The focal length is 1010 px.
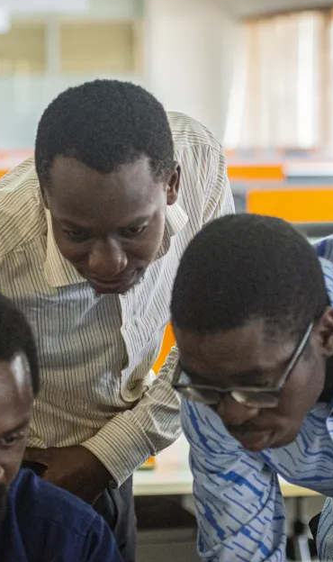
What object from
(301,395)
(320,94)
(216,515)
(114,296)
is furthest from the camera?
(320,94)

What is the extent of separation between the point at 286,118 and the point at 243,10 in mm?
1870

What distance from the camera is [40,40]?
13857 mm

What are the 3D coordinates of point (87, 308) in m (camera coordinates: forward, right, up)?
(1.68, -0.13, -0.05)

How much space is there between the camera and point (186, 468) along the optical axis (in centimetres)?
204

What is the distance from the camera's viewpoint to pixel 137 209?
1351 mm

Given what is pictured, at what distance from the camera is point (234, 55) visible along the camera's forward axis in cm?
1433

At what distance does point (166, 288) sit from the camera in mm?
1790

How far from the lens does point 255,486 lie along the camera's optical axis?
1.41m

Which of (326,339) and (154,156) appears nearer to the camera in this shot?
(326,339)

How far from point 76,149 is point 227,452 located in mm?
459

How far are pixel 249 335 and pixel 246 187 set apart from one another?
244 cm

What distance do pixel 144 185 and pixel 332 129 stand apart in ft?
36.8

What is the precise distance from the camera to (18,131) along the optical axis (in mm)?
13191

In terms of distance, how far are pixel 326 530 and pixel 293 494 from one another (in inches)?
11.1

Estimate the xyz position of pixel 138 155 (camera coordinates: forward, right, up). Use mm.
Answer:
(1396, -39, 174)

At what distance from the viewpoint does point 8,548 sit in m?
1.35

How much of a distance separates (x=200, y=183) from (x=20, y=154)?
7.52m

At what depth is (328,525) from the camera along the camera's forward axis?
5.44 ft

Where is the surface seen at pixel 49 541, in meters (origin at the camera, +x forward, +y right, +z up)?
(1.36, -0.16, -0.35)

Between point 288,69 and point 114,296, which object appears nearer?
point 114,296

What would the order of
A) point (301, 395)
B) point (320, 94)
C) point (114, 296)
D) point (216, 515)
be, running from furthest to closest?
point (320, 94)
point (114, 296)
point (216, 515)
point (301, 395)

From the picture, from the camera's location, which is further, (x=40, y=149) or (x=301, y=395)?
(x=40, y=149)
